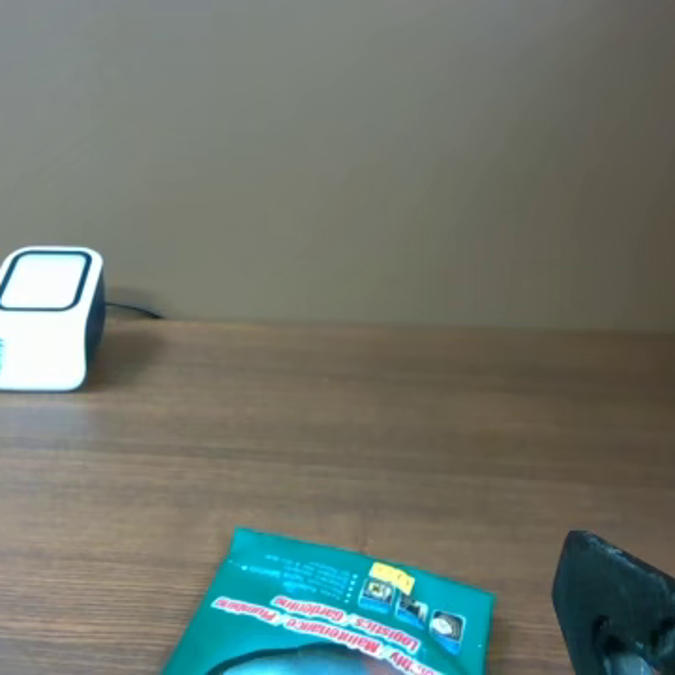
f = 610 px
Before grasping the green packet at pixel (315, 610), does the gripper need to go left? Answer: No.
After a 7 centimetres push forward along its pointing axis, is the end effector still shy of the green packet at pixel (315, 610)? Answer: Yes.
